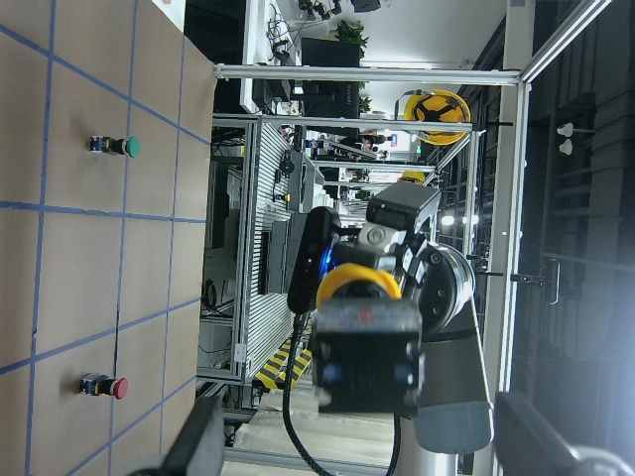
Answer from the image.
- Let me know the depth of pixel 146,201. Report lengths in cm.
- Depth: 104.2 centimetres.
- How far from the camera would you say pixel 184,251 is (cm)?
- Its depth is about 127.1 centimetres.
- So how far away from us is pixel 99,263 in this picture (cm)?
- About 88.7 centimetres from the camera.
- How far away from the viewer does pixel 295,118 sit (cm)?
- Looks like 191.4 centimetres.
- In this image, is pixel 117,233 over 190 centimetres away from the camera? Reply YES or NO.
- NO
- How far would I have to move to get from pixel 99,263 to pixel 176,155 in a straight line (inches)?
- Approximately 15.4 inches.
